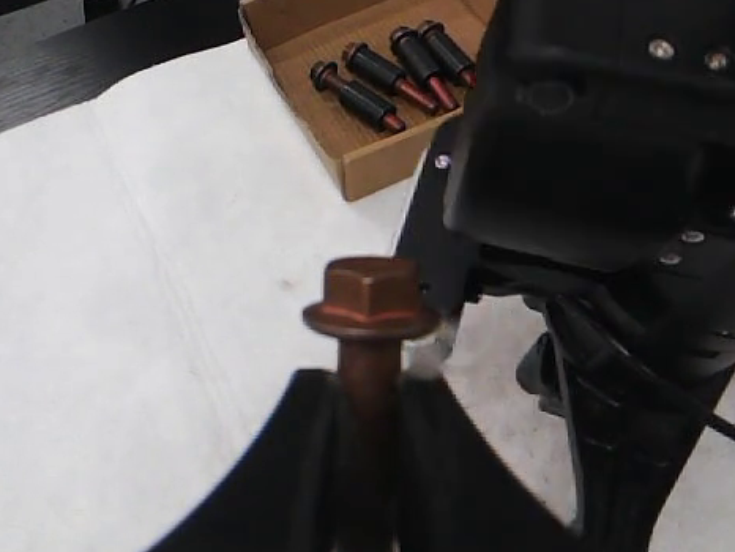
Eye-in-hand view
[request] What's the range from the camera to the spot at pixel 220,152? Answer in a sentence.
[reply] The range from the camera to the spot at pixel 220,152 is 468 mm.
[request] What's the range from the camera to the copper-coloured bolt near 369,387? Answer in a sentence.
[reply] The range from the camera to the copper-coloured bolt near 369,387 is 108 mm.
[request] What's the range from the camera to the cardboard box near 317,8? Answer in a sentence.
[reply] The range from the camera to the cardboard box near 317,8 is 509 mm.
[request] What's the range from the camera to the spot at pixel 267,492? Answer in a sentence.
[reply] The range from the camera to the spot at pixel 267,492 is 83 mm.
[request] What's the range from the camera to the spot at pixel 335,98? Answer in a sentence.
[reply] The range from the camera to the spot at pixel 335,98 is 483 mm.
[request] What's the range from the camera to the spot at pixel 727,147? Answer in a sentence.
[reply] The range from the camera to the spot at pixel 727,147 is 152 mm.
